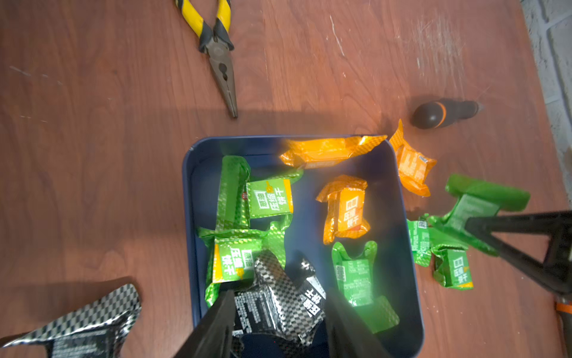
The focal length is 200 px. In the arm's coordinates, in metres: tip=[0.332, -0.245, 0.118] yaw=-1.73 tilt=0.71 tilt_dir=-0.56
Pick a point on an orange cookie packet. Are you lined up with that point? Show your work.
Orange cookie packet: at (342, 191)
Spot straight below the gripper: (254, 264)
Error right in the picture ≈ 0.088 m
Error up in the picture ≈ 0.059 m
Picture right, in the arm's axes = (cos(yaw), sin(yaw)) = (cos(-1.73), sin(-1.73)) = (-0.159, -0.987)
Picture up, in the arm's axes = (-sin(yaw), cos(yaw)) = (0.987, -0.159)
Move = error right · picture right + error up · picture up = 0.088 · (-0.159, -0.987) + 0.059 · (0.987, -0.159) = (0.044, -0.096) m
Target = tip + move = (0.332, -0.245) + (0.044, -0.096) = (0.376, -0.341) m
Length of the move = √(0.044² + (-0.096)²) = 0.106 m
Lined up (within 0.02 m)? 0.106 ≥ 0.02, so no
